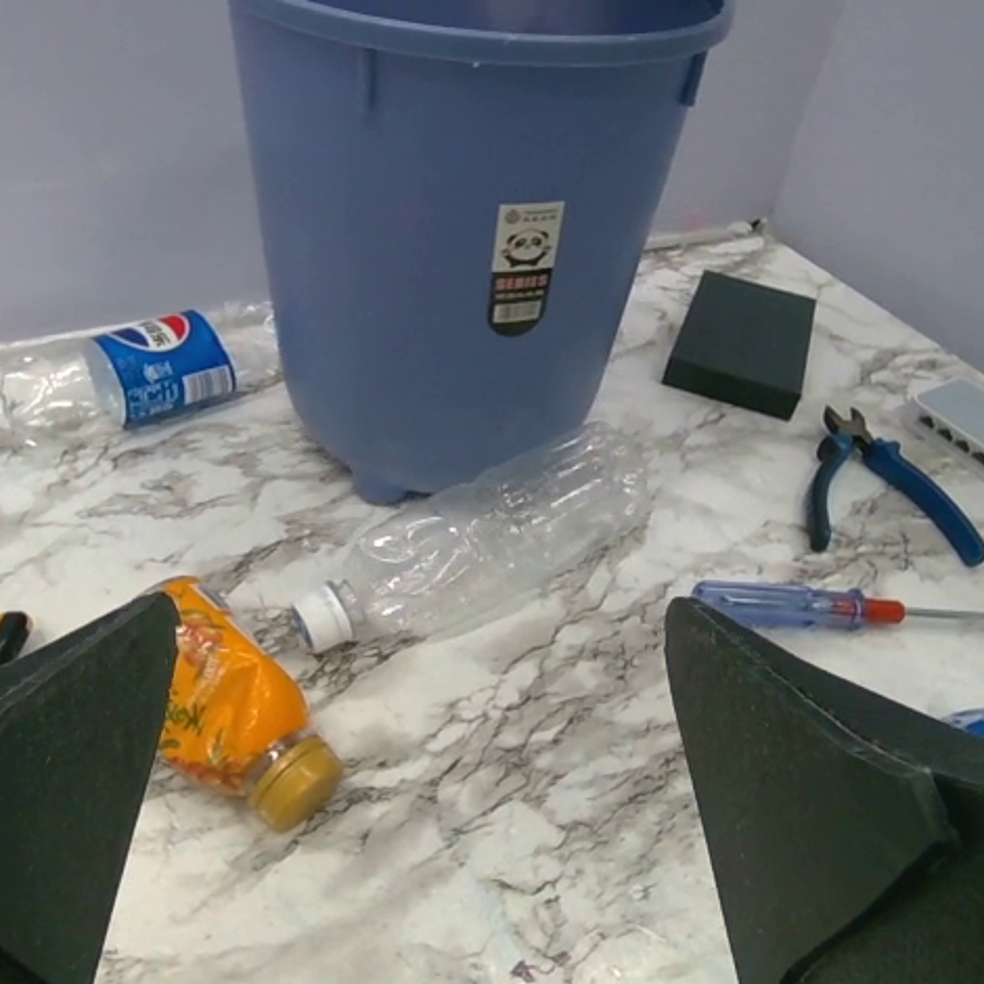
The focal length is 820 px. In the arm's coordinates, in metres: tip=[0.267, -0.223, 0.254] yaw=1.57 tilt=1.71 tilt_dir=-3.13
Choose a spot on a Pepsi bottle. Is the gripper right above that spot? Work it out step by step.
Pepsi bottle: at (139, 375)
Where the gripper would land: below the image
Gap right in the image ≈ -0.177 m
Gap up in the image ≈ 0.344 m
Image right, in the arm's axes = (cos(yaw), sin(yaw)) = (cos(1.57), sin(1.57)) = (0.001, 1.000)
Image up, in the arm's axes = (-sin(yaw), cos(yaw)) = (-1.000, 0.001)
Move = gap right × image right + gap up × image up = -0.177 × (0.001, 1.000) + 0.344 × (-1.000, 0.001) = (-0.344, -0.177) m
Goal = tip + move = (0.267, -0.223) + (-0.344, -0.177) = (-0.077, -0.400) m
Distance to move = √((-0.344)² + (-0.177)²) = 0.387 m
Lined up (within 0.02 m)? 0.387 ≥ 0.02, so no
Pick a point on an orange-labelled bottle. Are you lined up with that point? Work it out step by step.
Orange-labelled bottle: at (225, 714)
Where the gripper would land: below the image
Gap right in the image ≈ -0.075 m
Gap up in the image ≈ 0.104 m
Image right, in the arm's axes = (cos(yaw), sin(yaw)) = (cos(1.57), sin(1.57)) = (0.001, 1.000)
Image up, in the arm's axes = (-sin(yaw), cos(yaw)) = (-1.000, 0.001)
Move = gap right × image right + gap up × image up = -0.075 × (0.001, 1.000) + 0.104 × (-1.000, 0.001) = (-0.104, -0.075) m
Goal = tip + move = (0.267, -0.223) + (-0.104, -0.075) = (0.163, -0.298) m
Distance to move = √((-0.104)² + (-0.075)²) = 0.128 m
Lined up (within 0.02 m)? 0.128 ≥ 0.02, so no
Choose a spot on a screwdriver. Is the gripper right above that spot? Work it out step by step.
Screwdriver: at (838, 608)
Where the gripper would land: below the image
Gap right in the image ≈ 0.242 m
Gap up in the image ≈ 0.207 m
Image right, in the arm's axes = (cos(yaw), sin(yaw)) = (cos(1.57), sin(1.57)) = (0.001, 1.000)
Image up, in the arm's axes = (-sin(yaw), cos(yaw)) = (-1.000, 0.001)
Move = gap right × image right + gap up × image up = 0.242 × (0.001, 1.000) + 0.207 × (-1.000, 0.001) = (-0.207, 0.242) m
Goal = tip + move = (0.267, -0.223) + (-0.207, 0.242) = (0.060, 0.019) m
Distance to move = √((-0.207)² + 0.242²) = 0.318 m
Lined up (within 0.02 m)? 0.318 ≥ 0.02, so no
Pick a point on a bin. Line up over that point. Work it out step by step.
Bin: at (451, 233)
Where the gripper would land: below the image
Gap right in the image ≈ 0.008 m
Gap up in the image ≈ 0.233 m
Image right, in the arm's axes = (cos(yaw), sin(yaw)) = (cos(1.57), sin(1.57)) = (0.001, 1.000)
Image up, in the arm's axes = (-sin(yaw), cos(yaw)) = (-1.000, 0.001)
Move = gap right × image right + gap up × image up = 0.008 × (0.001, 1.000) + 0.233 × (-1.000, 0.001) = (-0.233, 0.008) m
Goal = tip + move = (0.267, -0.223) + (-0.233, 0.008) = (0.034, -0.215) m
Distance to move = √((-0.233)² + 0.008²) = 0.233 m
Lined up before the move (within 0.02 m)? 0.233 ≥ 0.02, so no
